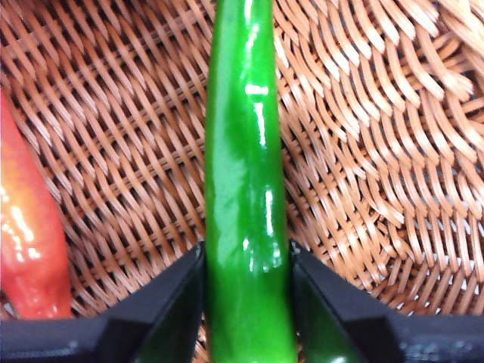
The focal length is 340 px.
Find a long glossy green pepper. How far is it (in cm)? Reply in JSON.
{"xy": [243, 190], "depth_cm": 10.4}
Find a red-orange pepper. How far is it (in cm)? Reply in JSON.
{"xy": [26, 242], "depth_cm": 11.2}
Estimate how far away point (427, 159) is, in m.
0.12
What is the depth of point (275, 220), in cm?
10.6
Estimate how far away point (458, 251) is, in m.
0.13
